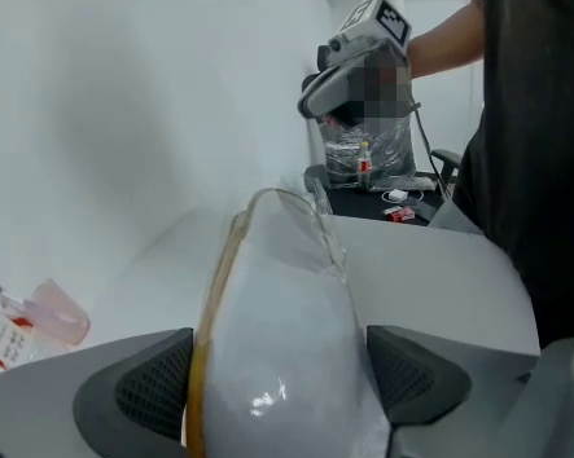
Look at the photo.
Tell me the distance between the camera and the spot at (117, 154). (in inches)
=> roughly 10.8 inches
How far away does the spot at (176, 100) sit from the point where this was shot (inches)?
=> roughly 13.8 inches
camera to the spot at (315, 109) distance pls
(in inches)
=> roughly 7.7 inches
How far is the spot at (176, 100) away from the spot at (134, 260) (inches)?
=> roughly 13.9 inches
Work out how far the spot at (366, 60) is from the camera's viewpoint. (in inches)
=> roughly 6.8 inches
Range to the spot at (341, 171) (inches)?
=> roughly 35.6 inches
